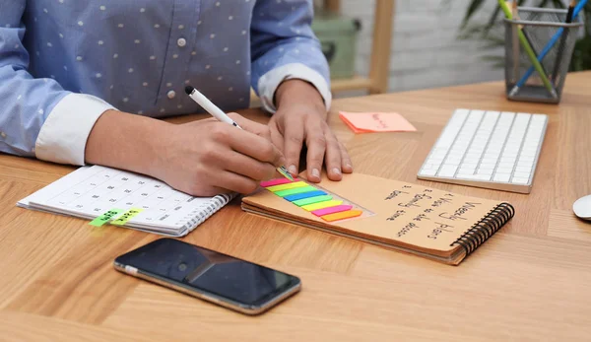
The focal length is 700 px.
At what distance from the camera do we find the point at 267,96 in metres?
1.17

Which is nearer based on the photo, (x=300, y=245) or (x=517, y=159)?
(x=300, y=245)

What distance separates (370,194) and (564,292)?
0.80ft

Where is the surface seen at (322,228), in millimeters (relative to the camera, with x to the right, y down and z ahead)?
(27, 58, 707)

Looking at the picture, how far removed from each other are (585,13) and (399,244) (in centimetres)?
202

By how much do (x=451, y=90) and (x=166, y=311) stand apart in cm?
94

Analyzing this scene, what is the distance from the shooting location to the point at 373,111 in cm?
119

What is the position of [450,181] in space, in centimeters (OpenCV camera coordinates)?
(19, 1, 86)

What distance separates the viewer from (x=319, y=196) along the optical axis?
0.77 metres

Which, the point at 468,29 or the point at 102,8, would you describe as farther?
the point at 468,29

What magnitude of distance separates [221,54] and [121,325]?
2.19 ft

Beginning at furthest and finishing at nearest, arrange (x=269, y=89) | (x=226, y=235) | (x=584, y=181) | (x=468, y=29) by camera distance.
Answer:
(x=468, y=29), (x=269, y=89), (x=584, y=181), (x=226, y=235)

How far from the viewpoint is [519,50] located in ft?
4.13

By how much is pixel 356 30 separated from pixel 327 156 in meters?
1.65

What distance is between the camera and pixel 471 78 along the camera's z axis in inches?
122

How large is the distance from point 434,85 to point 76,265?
263 centimetres

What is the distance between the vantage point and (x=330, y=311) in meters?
0.56

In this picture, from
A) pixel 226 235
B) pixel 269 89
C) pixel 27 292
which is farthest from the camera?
pixel 269 89

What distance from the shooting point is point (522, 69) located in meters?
1.27

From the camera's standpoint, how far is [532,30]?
1244 mm

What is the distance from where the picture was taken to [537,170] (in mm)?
920

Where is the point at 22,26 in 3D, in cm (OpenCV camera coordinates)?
(-39, -21, 99)

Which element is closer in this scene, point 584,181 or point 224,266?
point 224,266
